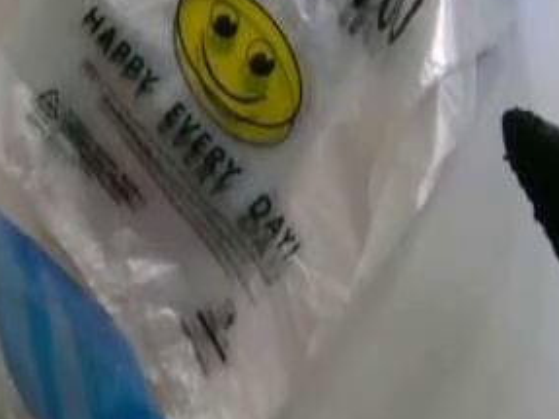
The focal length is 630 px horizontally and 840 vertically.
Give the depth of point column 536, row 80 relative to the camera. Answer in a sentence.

The camera is separated from point column 536, row 80 by 45.3 centimetres.

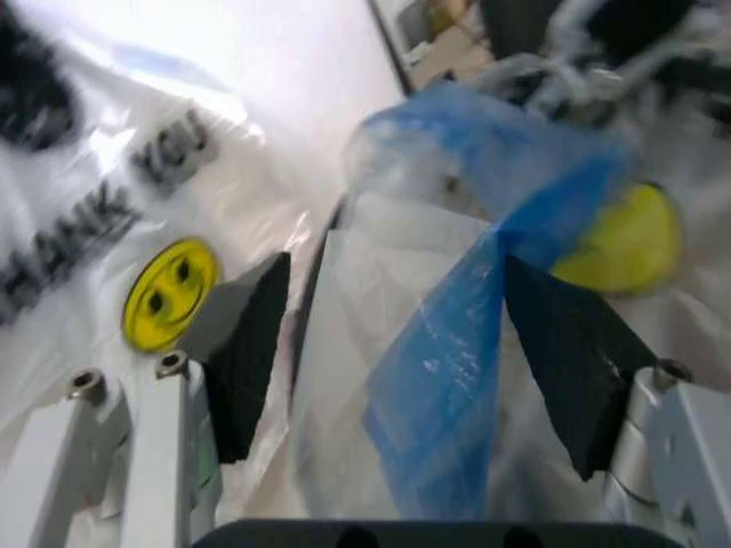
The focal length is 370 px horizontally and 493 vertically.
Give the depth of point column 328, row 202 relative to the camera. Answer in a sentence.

The camera is separated from point column 328, row 202 by 56.6 centimetres.

